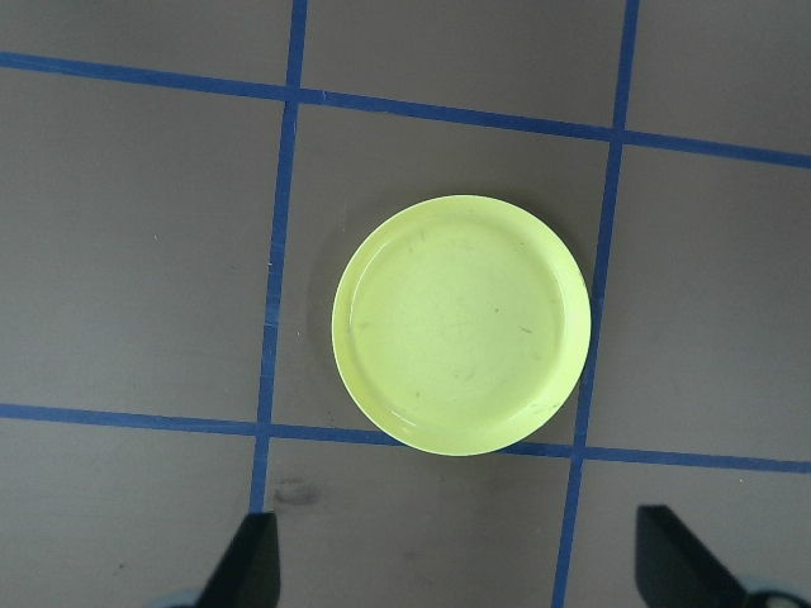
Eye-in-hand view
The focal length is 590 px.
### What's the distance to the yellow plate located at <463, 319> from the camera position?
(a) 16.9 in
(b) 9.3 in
a

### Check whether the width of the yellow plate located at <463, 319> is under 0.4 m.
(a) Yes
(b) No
a

